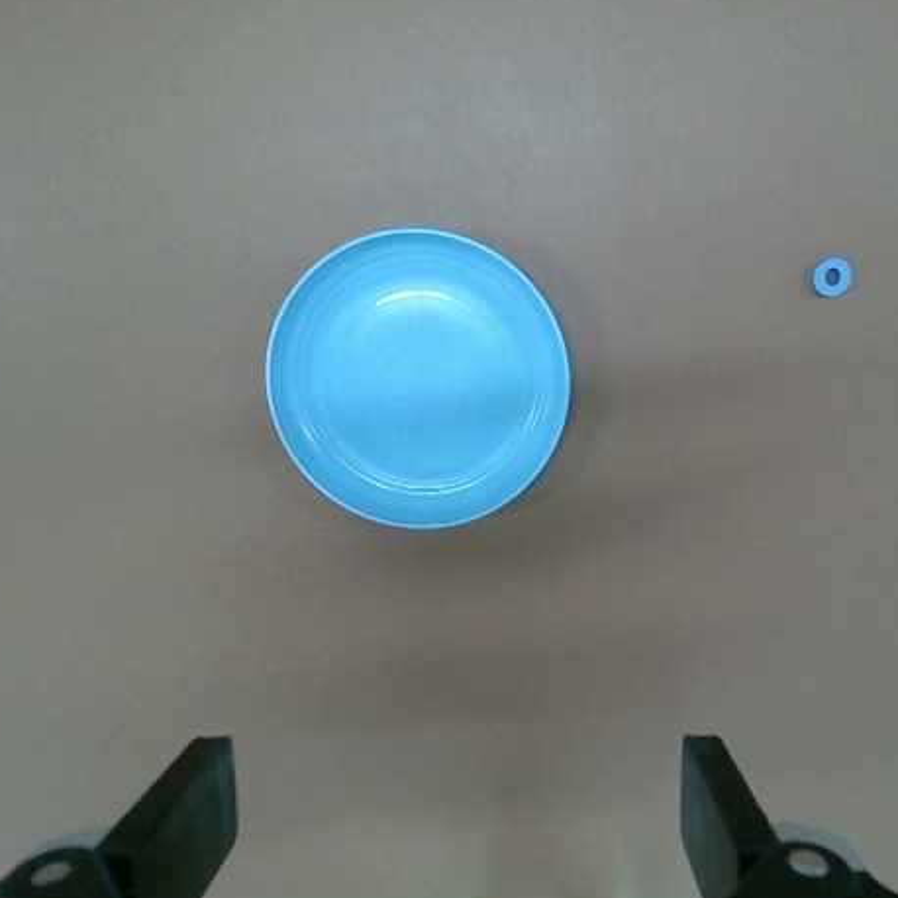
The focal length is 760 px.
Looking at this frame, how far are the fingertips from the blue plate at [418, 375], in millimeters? Roughly 373 mm.
